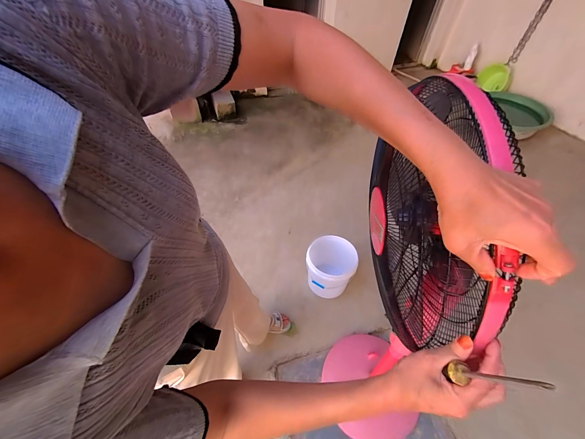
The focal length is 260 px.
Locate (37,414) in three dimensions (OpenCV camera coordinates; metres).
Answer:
(-0.152, 0.117, 0.157)

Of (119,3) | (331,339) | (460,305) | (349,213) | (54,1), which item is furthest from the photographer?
(349,213)

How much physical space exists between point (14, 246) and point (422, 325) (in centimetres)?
63.4

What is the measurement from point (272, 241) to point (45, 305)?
1.587m

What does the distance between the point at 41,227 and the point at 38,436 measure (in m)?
0.126

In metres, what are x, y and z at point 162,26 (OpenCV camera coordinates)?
(-0.097, -0.143, 0.195)

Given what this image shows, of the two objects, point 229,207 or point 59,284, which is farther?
point 229,207

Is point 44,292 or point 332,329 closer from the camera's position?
point 44,292

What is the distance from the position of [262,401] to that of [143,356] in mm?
203

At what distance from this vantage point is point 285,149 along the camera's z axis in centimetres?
248.2

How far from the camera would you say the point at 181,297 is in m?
0.270

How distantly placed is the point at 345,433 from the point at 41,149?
51.53 inches

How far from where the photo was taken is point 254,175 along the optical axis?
2269mm

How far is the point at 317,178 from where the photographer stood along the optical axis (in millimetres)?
2155

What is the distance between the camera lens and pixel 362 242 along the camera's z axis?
5.473 ft

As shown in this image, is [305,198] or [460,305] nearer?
[460,305]

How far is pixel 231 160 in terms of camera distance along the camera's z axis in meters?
2.356

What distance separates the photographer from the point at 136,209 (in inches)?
8.41

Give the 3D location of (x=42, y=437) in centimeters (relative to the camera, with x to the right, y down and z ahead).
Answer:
(-15.2, 13.3, 16.0)

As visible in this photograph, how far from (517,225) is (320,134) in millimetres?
2533

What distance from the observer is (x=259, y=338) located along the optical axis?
1140 millimetres

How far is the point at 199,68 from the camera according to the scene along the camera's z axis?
0.232m

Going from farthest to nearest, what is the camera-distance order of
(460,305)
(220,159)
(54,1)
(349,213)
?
(220,159)
(349,213)
(460,305)
(54,1)
